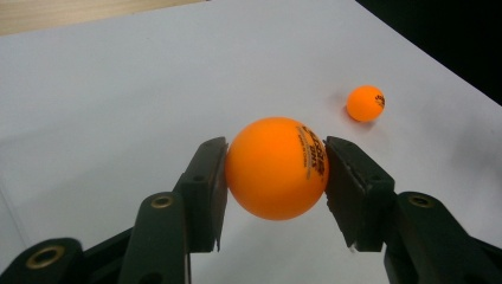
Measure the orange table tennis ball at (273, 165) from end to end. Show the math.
True size ≈ 3.3 cm
Opposite edges: (240, 132), (313, 205)
Size in the image = √((313 - 240)² + (205 - 132)²) = 103 px
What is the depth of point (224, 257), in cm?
18.3
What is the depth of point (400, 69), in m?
0.394
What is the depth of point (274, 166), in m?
0.075
